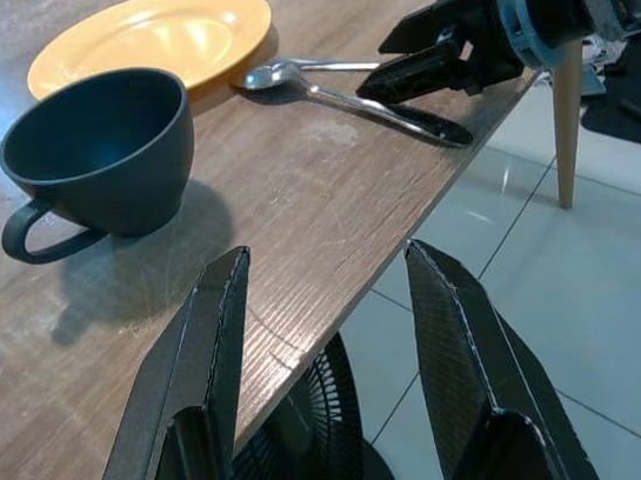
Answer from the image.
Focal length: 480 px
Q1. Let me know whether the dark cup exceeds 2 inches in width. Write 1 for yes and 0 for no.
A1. 1

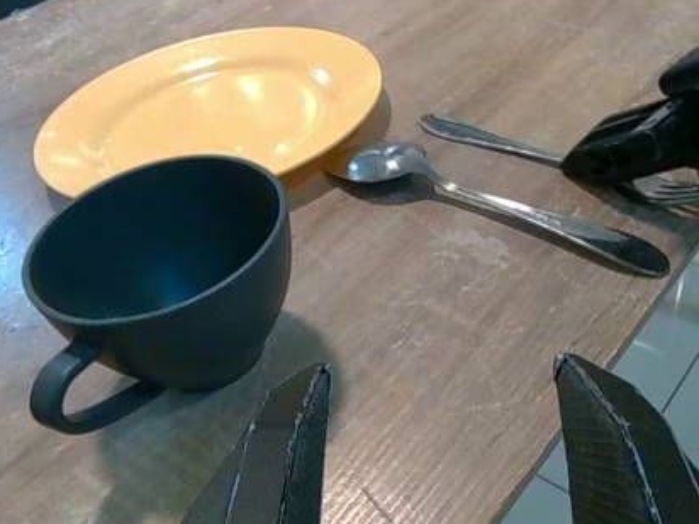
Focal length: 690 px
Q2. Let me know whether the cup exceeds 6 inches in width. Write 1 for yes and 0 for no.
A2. 0

